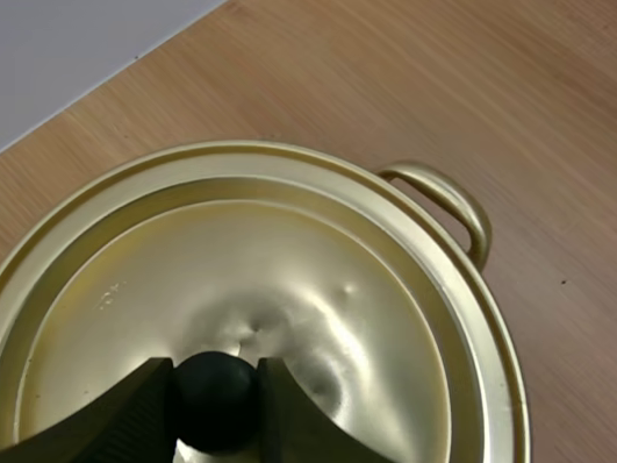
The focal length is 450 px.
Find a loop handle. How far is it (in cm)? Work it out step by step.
Location: (454, 206)
Edges: (400, 163), (489, 246)
Span in pixels = sqrt((489 - 400)^2 + (246 - 163)^2) = 122 px
Real span: about 4.0 cm
Distance = focal length * real span / span in pixels = 450 * 4.0 / 122 = 14.8 cm
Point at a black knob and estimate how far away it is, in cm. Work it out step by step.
Location: (216, 400)
Edges: (216, 351), (216, 453)
Span in pixels = 453 - 351 = 102 px
Real span: about 2.6 cm
Distance = focal length * real span / span in pixels = 450 * 2.6 / 102 = 11.5 cm
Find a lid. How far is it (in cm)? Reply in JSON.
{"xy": [268, 257], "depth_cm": 14.7}
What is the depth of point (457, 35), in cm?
28.0
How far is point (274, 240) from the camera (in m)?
0.148
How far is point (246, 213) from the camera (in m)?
0.149
